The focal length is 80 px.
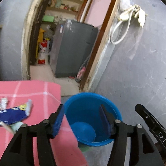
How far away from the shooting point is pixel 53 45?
1099 mm

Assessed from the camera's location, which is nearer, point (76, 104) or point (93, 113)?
point (76, 104)

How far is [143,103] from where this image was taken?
48.0 centimetres

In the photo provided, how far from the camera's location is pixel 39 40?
1109mm

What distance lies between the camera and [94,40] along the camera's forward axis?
1021 mm

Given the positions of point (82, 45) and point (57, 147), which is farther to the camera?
point (82, 45)

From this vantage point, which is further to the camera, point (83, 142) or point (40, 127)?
point (83, 142)

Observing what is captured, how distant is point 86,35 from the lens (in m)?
0.923

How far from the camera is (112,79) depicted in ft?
2.576

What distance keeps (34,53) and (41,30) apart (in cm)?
43.3

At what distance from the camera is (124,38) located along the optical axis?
24.11 inches

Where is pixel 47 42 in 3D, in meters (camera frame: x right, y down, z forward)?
(-0.659, -0.773, 1.219)

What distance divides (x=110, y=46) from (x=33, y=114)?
0.835 metres

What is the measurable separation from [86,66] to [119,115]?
38.22 inches

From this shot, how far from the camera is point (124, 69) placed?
661mm

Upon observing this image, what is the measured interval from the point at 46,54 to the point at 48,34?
0.386m

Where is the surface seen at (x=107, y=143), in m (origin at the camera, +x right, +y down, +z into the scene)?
(0.089, 0.212, 0.205)
